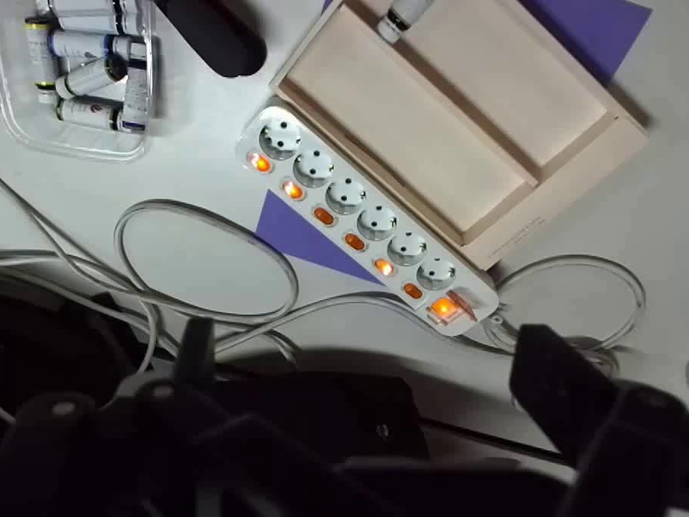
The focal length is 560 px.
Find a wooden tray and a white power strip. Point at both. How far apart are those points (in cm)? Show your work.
Wooden tray: pixel (467, 113), depth: about 52.0 cm
White power strip: pixel (295, 162), depth: about 54.1 cm
Difference in the image plane: about 16.5 cm
Depth difference = 54.1 - 52.0 = 2.1 cm
Straight-line distance = sqrt(difference in the image plane^2 + depth difference^2) = sqrt(16.5^2 + 2.1^2) = 16.6 cm
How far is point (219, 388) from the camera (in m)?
0.688
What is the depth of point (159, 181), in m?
0.619
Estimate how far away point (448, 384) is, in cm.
69.7
